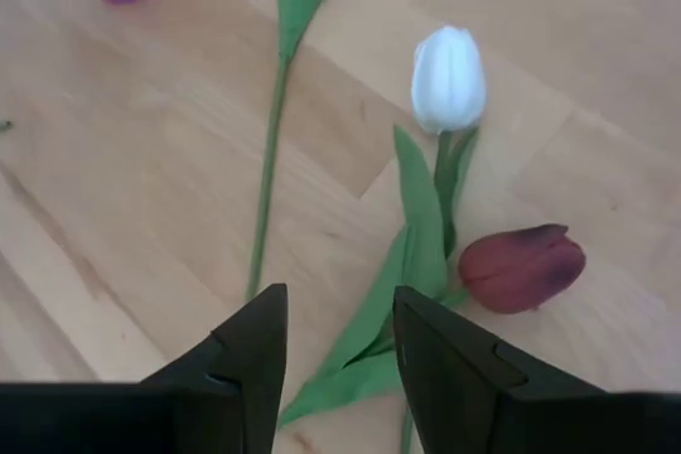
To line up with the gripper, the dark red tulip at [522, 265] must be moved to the left in this image.
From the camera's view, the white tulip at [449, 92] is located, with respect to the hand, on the right.
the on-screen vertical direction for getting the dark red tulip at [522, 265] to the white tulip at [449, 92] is up
